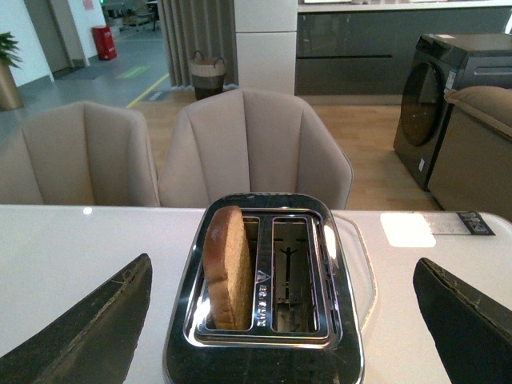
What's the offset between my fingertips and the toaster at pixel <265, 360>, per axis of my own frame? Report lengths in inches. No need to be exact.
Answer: 0 in to the left, 5 in down and 2 in forward.
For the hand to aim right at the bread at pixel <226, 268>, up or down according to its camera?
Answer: Down.
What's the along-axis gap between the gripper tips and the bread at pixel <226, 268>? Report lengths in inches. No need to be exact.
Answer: 4 in.
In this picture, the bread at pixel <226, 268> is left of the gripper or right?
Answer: Left.
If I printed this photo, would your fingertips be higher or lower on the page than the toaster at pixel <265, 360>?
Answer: Higher.
